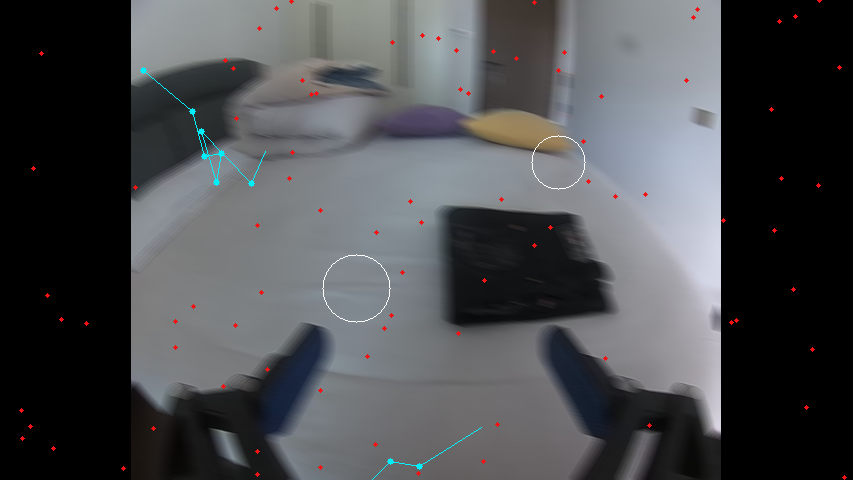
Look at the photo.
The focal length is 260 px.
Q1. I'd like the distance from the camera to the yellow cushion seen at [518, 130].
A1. From the viewpoint of this photo, the yellow cushion seen at [518, 130] is 0.947 m away.

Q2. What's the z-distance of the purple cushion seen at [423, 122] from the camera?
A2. The purple cushion seen at [423, 122] appears at a camera distance of 1.077 m.

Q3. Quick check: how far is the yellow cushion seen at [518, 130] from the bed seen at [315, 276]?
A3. The distance separating the yellow cushion seen at [518, 130] and the bed seen at [315, 276] is roughly 0.913 m.

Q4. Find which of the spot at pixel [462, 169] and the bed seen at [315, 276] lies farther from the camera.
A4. Of the pair the spot at pixel [462, 169] and the bed seen at [315, 276], the one farther out is the spot at pixel [462, 169].

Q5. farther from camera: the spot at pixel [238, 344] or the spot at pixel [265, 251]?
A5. Between the spot at pixel [238, 344] and the spot at pixel [265, 251], the object deeper in the scene is the spot at pixel [265, 251].

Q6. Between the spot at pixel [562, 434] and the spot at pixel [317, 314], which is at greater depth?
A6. Out of the spot at pixel [562, 434] and the spot at pixel [317, 314], the one further from the camera is the spot at pixel [317, 314].

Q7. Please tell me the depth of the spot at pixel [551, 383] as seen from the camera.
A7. The camera's distance to the spot at pixel [551, 383] comes out to 0.244 m.

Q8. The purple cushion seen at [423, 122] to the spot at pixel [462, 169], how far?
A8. The spot at pixel [462, 169] lies at a distance from the purple cushion seen at [423, 122] of about 0.450 m.

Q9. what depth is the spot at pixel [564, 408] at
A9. The scene depth at the spot at pixel [564, 408] is 0.214 m.

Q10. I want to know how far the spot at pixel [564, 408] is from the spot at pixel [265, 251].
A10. Straight-line distance, the spot at pixel [564, 408] to the spot at pixel [265, 251]: 0.593 m.

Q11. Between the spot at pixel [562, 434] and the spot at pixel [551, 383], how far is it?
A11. The spot at pixel [551, 383] and the spot at pixel [562, 434] are 0.067 m apart.

